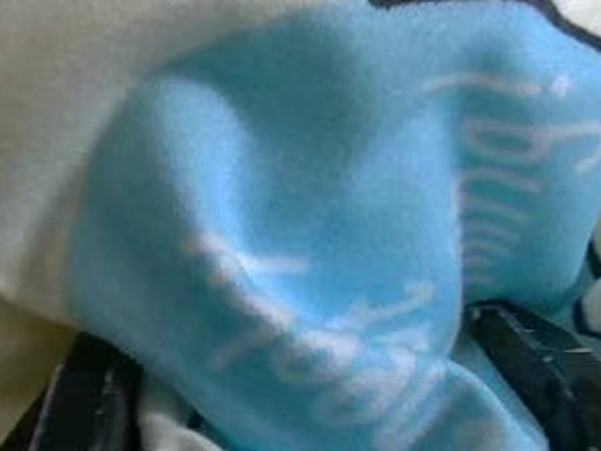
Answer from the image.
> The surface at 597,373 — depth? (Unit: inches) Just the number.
3.5
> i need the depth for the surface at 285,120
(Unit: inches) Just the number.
3.1
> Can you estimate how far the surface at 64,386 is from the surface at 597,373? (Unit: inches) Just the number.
2.2
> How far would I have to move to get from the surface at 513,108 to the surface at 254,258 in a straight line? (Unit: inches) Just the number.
1.1
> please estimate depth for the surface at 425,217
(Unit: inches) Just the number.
3.3
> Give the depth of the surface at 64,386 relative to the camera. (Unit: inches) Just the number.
3.3
